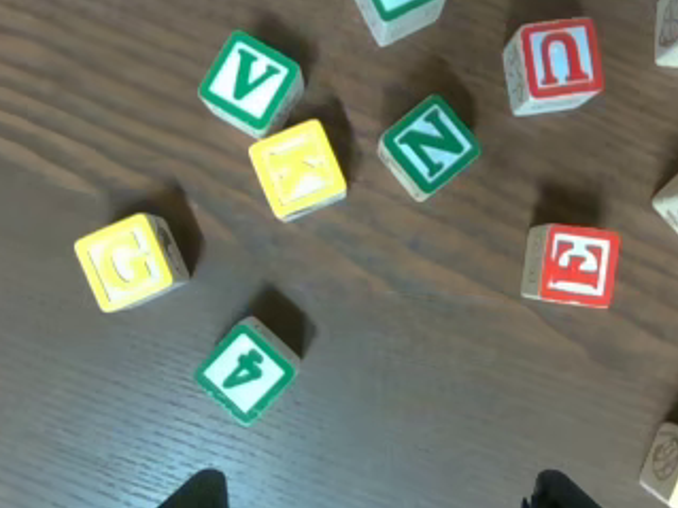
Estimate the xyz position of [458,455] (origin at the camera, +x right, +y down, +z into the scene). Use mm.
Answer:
(52, 87, 296)

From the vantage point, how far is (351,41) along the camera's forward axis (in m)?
0.300

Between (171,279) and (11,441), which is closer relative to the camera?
(171,279)

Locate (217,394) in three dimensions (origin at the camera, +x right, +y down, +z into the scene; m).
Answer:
(-0.046, 0.054, 0.267)

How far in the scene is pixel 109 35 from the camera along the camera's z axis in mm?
302

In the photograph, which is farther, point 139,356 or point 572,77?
point 139,356

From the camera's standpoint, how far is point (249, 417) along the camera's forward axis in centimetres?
26.7

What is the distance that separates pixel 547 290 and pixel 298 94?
128 mm

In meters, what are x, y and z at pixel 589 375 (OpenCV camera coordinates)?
(0.110, 0.053, 0.296)

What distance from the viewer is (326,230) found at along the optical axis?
0.299 m

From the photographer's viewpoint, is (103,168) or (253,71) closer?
(253,71)

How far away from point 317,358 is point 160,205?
0.094 m

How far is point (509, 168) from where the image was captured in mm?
298

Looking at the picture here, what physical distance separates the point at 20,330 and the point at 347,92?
0.173 meters

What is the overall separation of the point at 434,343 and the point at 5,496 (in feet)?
0.639

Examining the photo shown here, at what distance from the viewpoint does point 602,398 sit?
0.295 meters

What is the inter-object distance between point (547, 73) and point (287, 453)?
19.0 cm

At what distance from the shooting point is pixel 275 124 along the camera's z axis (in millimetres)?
280

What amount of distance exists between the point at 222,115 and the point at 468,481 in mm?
188

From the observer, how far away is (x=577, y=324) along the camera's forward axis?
296mm

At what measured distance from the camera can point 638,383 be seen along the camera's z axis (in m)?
0.295
